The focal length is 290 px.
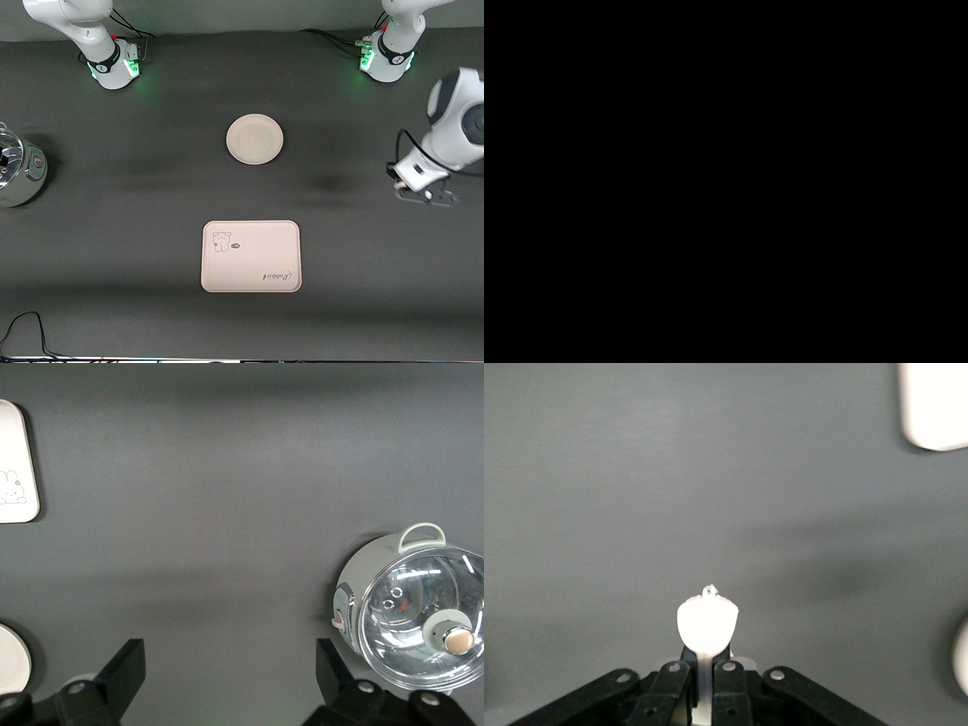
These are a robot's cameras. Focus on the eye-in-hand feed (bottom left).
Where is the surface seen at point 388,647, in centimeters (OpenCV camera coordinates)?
(25.1, 17.7, 50.6)

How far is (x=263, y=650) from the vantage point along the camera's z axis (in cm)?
62.0

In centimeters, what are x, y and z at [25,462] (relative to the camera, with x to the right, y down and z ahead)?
(-41.4, -15.8, 54.8)

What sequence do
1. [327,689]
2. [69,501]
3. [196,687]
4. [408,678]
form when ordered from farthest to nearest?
1. [196,687]
2. [69,501]
3. [408,678]
4. [327,689]

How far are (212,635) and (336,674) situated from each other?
1.736 ft

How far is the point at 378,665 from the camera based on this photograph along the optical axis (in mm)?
473

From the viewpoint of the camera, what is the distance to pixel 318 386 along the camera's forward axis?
1.687 ft

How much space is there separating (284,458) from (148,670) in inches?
20.71

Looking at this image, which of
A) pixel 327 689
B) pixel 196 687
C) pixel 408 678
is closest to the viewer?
pixel 327 689

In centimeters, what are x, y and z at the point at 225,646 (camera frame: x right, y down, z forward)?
(-3.9, 21.3, 62.0)

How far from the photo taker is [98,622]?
24.21 inches

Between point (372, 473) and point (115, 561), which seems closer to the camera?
point (372, 473)

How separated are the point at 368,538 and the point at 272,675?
35.1 centimetres

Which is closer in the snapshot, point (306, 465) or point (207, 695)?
point (306, 465)

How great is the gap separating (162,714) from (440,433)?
2.652ft

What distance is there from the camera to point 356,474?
1.781 feet

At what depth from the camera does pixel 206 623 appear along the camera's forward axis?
61.0 cm

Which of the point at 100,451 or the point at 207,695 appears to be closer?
the point at 100,451

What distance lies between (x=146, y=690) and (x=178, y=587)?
25.8 centimetres

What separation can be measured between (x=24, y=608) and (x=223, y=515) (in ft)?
1.53

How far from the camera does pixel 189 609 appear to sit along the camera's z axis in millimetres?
604

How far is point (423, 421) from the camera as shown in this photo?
52.1 centimetres

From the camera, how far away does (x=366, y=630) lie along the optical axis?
47.7 centimetres
